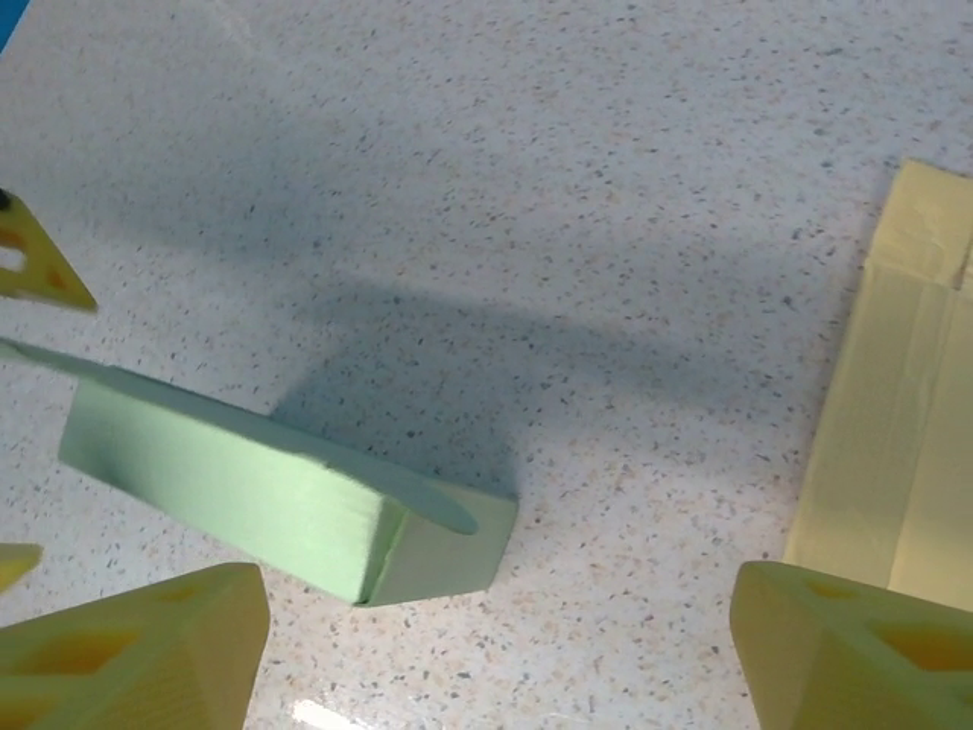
To grasp the yellow cardboard sheet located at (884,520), the jaws have to slide right.
The fingertips would come level with the yellow cardboard sheet after a forward move of 10 cm.
